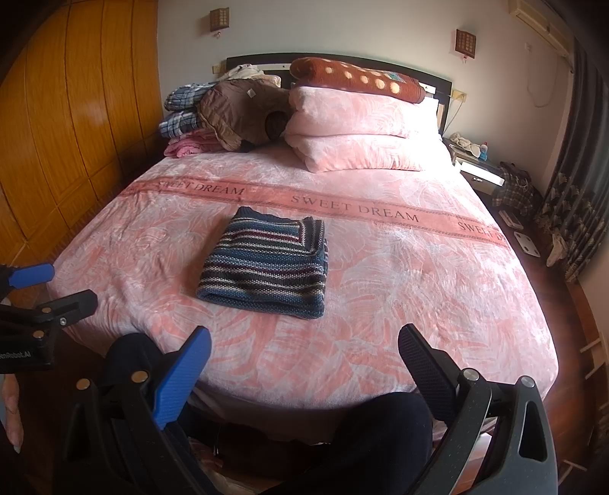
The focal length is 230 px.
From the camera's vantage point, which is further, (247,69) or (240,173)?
(247,69)

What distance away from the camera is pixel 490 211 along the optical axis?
1.64m

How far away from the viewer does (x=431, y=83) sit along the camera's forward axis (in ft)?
4.27

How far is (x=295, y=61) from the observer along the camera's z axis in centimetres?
76.4

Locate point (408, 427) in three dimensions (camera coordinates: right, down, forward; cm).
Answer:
(14.2, 22.9, 23.5)

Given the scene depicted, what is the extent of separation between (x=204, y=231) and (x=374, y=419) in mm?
586

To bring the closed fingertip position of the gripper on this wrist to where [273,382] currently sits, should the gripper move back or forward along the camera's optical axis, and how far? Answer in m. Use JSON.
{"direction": "forward", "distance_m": 0.212}

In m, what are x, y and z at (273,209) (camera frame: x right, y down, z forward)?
(-0.091, -0.149, 0.683)

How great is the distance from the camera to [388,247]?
588 millimetres

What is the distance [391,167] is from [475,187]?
113.9 cm

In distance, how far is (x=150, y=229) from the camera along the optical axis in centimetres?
60.0

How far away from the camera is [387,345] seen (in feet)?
1.29

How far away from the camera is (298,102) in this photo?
27.83 inches

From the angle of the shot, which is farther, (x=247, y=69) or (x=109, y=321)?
(x=247, y=69)

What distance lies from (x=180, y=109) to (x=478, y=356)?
151.6 cm

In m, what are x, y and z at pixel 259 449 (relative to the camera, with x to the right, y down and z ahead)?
(-0.151, 0.645, 0.589)

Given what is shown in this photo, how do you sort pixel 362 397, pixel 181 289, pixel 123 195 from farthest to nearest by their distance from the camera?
1. pixel 123 195
2. pixel 181 289
3. pixel 362 397

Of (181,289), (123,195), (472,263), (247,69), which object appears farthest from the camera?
(247,69)

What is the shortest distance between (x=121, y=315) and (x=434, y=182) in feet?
4.02

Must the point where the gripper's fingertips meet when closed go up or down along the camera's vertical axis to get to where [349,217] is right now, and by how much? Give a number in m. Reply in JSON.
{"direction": "up", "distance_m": 0.157}

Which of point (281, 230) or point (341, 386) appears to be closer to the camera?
point (341, 386)

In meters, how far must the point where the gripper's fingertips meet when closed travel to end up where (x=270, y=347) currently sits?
0.29

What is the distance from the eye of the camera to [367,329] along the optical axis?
1.380 feet

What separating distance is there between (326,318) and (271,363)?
13.6 cm

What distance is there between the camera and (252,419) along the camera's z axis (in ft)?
1.36

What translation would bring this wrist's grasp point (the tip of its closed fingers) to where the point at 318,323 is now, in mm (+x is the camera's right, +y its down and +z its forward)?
(26, 85, 301)

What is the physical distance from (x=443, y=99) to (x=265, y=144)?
1598 mm
